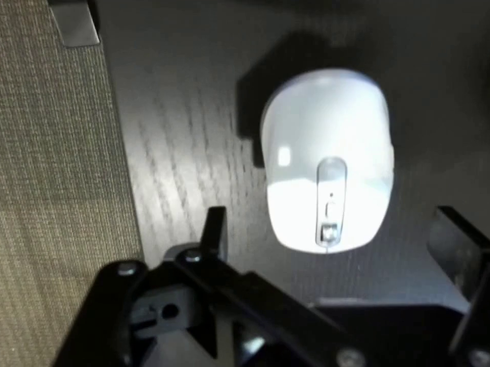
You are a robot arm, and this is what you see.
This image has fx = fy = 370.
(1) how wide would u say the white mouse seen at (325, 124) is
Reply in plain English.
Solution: From the image, the width of the white mouse seen at (325, 124) is estimated at 5.9 cm.
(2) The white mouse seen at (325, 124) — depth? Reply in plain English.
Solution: From where the picture was taken, the white mouse seen at (325, 124) is about 16.1 cm away.
